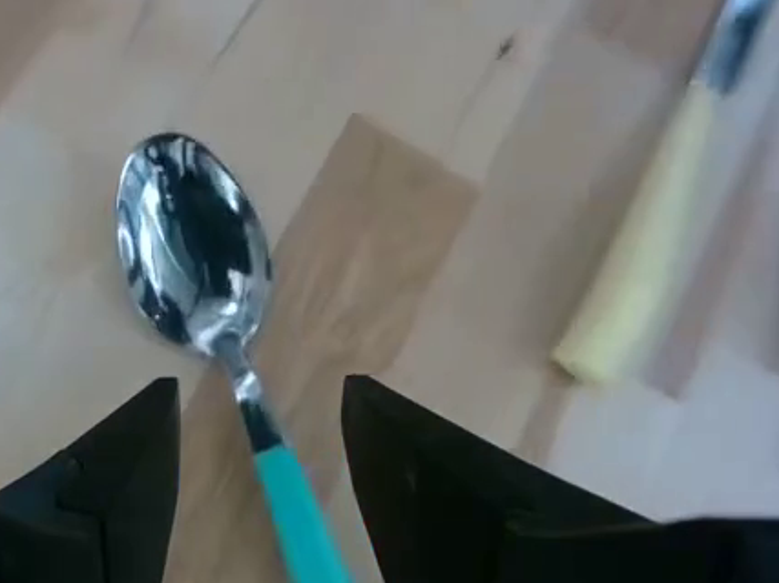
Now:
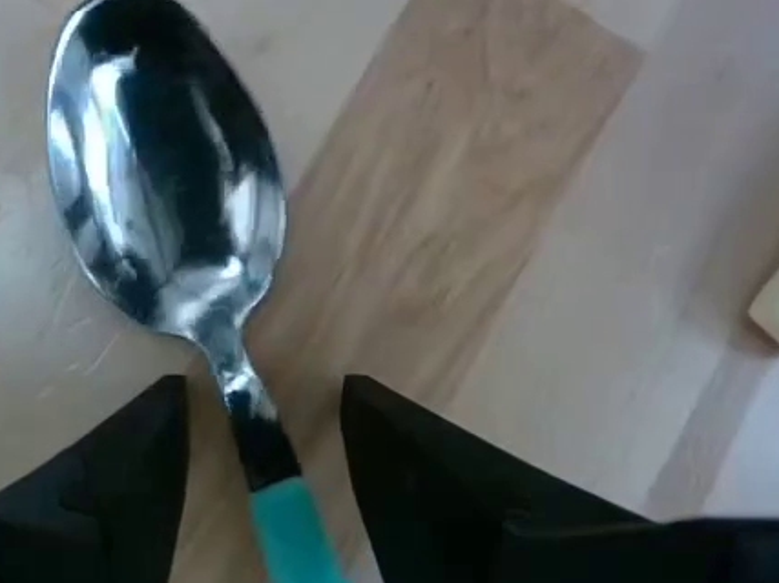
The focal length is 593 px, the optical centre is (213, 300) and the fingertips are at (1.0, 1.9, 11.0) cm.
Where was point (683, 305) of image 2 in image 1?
[512, 352]
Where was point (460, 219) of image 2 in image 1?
[368, 299]
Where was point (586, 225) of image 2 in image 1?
[446, 300]
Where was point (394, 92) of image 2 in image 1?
[321, 216]
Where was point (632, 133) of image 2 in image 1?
[469, 241]
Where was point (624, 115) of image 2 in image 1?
[465, 230]
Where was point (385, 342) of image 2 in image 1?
[321, 378]
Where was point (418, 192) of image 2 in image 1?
[341, 281]
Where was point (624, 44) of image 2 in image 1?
[462, 187]
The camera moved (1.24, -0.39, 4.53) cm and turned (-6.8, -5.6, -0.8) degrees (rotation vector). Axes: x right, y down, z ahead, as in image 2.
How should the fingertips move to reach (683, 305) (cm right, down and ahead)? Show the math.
Same point in image 1: (512, 352)
Lens distortion: small
With the camera's turn undone = (512, 352) rotated by (6.8, 5.6, 0.8) degrees = (587, 287)
Parallax in x = 587 - 683 = -96 px
Pixels from centre = 587 - 213 = 374 px
Depth = (focal length * move right - pixels from centre * move ahead) / parallax = (593 * 1.24 - 374 * 4.53) / (-96) = (735.32 - 1694.22) / (-96) = -958.9 / (-96) = 10.0 cm
Right of the camera = (x - centre x) * depth / focal length = (683 - 213) * 10.0 / 593 = 7.9 cm
Down from the camera = (y - centre y) * depth / focal length = (305 - 300) * 10.0 / 593 = 0.1 cm
From the fingertips = (right, down, depth) - fingertips = (7.9, 0.1, 10.0) - (1.0, 1.9, 11.0) = (6.9, -1.8, -1.0) cm
If I closed now, would that point be between the fingertips? no
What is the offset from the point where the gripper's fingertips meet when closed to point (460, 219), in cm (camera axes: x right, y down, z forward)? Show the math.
Same point in image 1: (368, 299)
Lens distortion: small
With the camera's turn undone = (368, 299) rotated by (6.8, 5.6, 0.8) degrees = (434, 230)
Parallax in x = 434 - 460 = -26 px
Pixels from centre = 434 - 213 = 221 px
Depth = (focal length * move right - pixels from centre * move ahead) / parallax = (593 * 1.24 - 221 * 4.53) / (-26) = (735.32 - 1001.13) / (-26) = -265.81 / (-26) = 10.2 cm
Right of the camera = (x - centre x) * depth / focal length = (460 - 213) * 10.2 / 593 = 4.2 cm
Down from the camera = (y - centre y) * depth / focal length = (219 - 300) * 10.2 / 593 = -1.4 cm
From the fingertips = (right, down, depth) - fingertips = (4.2, -1.4, 10.2) - (1.0, 1.9, 11.0) = (3.2, -3.3, -0.8) cm
If I closed now, would that point be between the fingertips? no
